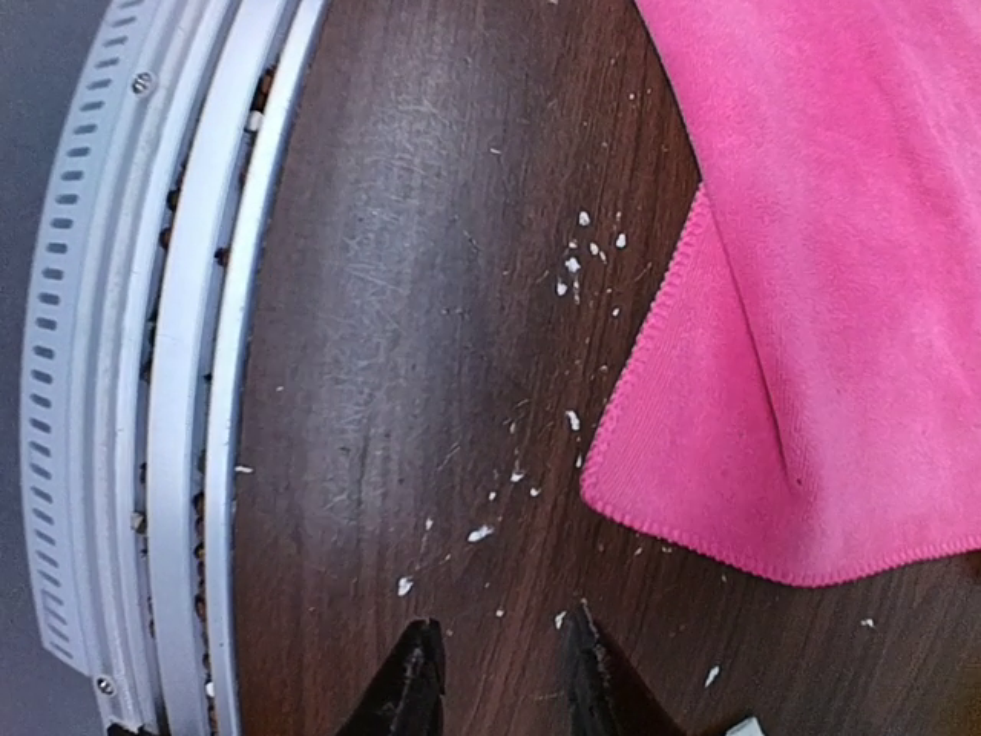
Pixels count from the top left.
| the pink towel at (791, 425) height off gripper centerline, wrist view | up by 0.8 cm |
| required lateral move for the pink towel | right |
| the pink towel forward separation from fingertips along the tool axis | 6.8 cm |
